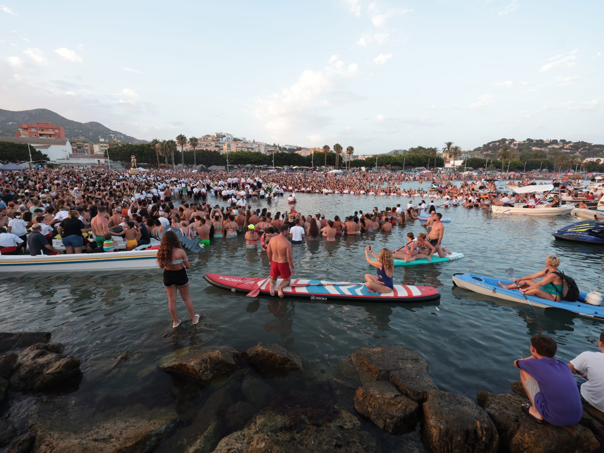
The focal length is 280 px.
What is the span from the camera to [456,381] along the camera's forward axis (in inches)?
195

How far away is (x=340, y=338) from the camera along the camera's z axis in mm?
6129

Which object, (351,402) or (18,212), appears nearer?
(351,402)

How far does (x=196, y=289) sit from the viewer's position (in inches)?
328

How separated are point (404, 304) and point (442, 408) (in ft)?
12.8

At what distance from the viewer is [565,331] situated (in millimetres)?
6621

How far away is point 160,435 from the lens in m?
3.79

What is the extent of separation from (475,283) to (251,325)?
6.53 m

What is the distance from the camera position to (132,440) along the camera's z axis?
3549mm

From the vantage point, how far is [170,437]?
384cm

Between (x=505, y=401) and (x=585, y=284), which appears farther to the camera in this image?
(x=585, y=284)

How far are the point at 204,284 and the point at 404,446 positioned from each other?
6.71 m

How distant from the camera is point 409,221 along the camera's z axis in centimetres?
1935

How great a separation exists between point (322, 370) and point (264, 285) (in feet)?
11.0

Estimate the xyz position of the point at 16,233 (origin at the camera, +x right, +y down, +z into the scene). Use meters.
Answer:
(-10.32, 0.25, 10.10)

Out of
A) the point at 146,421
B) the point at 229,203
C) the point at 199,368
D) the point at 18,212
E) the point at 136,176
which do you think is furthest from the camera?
the point at 136,176

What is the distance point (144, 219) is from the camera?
11.9 metres

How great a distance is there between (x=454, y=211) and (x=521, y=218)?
15.0ft

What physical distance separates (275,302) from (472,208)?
2555 cm

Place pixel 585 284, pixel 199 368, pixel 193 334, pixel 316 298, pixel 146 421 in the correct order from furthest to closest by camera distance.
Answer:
pixel 585 284 > pixel 316 298 > pixel 193 334 > pixel 199 368 > pixel 146 421

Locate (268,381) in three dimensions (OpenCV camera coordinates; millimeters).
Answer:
(-576, 2669, 4869)

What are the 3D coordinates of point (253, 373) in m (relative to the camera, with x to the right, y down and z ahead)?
(-0.86, 2.63, 5.04)

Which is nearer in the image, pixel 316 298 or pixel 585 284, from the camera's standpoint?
pixel 316 298
